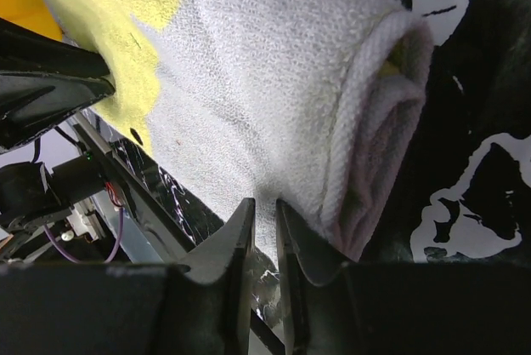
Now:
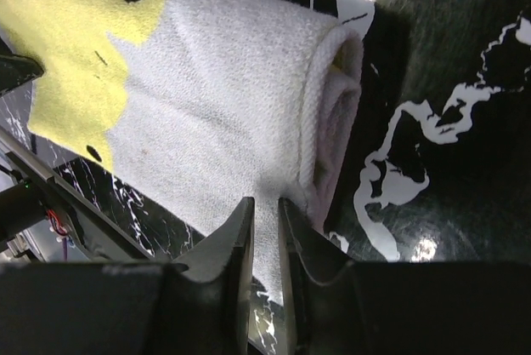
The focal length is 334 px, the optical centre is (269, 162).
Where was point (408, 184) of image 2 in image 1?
[488, 236]
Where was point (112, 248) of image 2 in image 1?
[159, 226]
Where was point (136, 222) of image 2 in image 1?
[179, 208]
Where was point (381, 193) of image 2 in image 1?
[447, 239]
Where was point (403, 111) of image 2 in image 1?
[494, 144]
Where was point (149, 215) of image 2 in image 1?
[190, 204]
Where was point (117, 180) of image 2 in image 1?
[160, 166]
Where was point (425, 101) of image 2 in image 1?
out of view
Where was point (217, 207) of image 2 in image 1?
hidden
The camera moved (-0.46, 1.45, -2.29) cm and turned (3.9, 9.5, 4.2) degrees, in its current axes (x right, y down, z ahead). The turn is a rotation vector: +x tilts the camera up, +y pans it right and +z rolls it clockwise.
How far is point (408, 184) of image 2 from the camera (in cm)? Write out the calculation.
Same point in image 1: (488, 236)
Lens distortion: small
Corrected for the turn = (488, 236) rotated by (-3.9, -9.5, -4.2) degrees = (424, 239)
Shift in y = 239 − 184 = 55 px
Pixels from centre = 239 − 162 = 77 px
Depth = (focal length × move down − pixels from centre × move ahead) ÷ shift = (334 × 1.45 − 77 × (-2.29)) ÷ 55 = (484.3 − (-176.33)) ÷ 55 = 660.63 ÷ 55 = 12.0 cm
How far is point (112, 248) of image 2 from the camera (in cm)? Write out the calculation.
Same point in image 1: (159, 226)
Lens distortion: small
Corrected for the turn = (159, 226) rotated by (-3.9, -9.5, -4.2) degrees = (97, 266)
Shift in y = 266 − 248 = 18 px
Pixels from centre = 266 − 162 = 104 px
Depth = (focal length × move down − pixels from centre × move ahead) ÷ shift = (334 × 1.45 − 104 × (-2.29)) ÷ 18 = (484.3 − (-238.16)) ÷ 18 = 722.46 ÷ 18 = 40.1 cm
